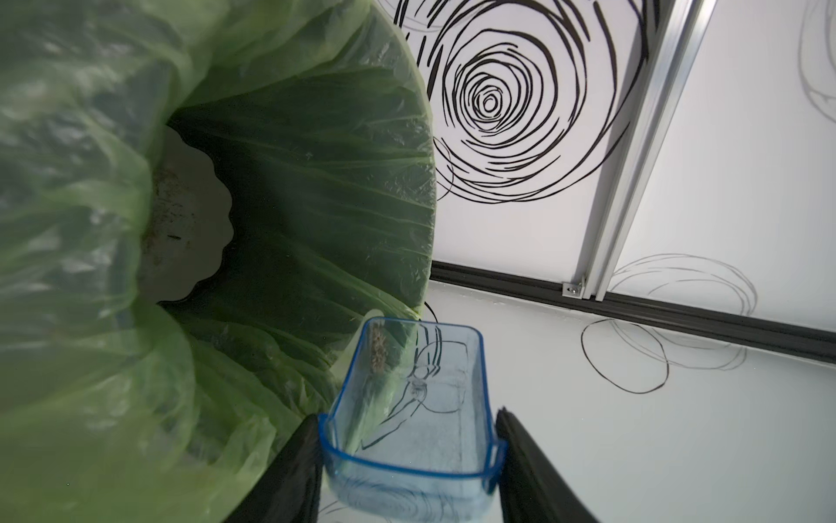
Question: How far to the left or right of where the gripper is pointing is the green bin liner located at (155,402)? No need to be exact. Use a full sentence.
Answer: With respect to the gripper tips, the lateral displacement of the green bin liner located at (155,402) is 6 centimeters to the left.

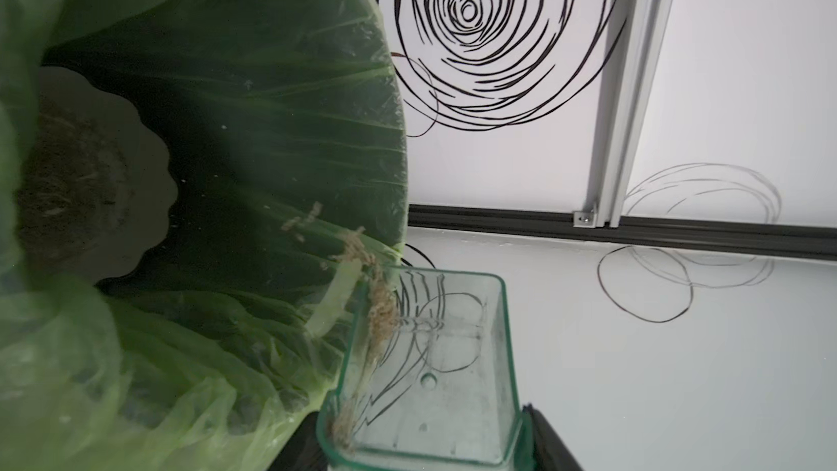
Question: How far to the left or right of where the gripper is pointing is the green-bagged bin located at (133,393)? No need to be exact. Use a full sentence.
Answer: With respect to the gripper tips, the lateral displacement of the green-bagged bin located at (133,393) is 8 centimeters to the left.

